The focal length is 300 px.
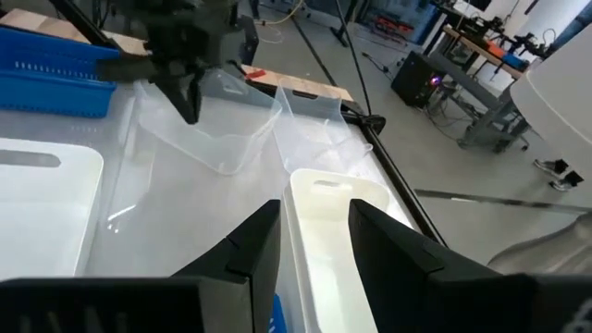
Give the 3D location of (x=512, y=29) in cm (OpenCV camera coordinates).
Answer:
(240.2, -148.8, 326.7)

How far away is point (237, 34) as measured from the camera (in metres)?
0.323

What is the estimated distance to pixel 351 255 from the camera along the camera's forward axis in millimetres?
394

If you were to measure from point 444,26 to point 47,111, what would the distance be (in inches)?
153.84

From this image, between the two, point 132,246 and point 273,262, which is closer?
point 273,262

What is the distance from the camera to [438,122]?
10.631 feet

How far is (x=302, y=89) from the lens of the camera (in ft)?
2.424

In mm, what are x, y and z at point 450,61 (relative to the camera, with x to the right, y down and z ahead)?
(1779, -1171, 3391)

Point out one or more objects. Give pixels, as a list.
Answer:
- clear plastic container (217, 129)

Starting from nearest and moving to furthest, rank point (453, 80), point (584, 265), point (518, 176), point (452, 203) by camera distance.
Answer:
1. point (584, 265)
2. point (452, 203)
3. point (518, 176)
4. point (453, 80)

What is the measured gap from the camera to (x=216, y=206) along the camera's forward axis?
398mm

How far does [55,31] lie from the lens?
56.6 centimetres

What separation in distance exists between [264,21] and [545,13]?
10.255 feet

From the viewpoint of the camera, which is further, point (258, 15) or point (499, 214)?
point (258, 15)

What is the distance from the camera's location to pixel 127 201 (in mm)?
357

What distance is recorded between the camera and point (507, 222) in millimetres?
2207

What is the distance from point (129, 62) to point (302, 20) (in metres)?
4.370

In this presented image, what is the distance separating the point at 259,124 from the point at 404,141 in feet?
7.497
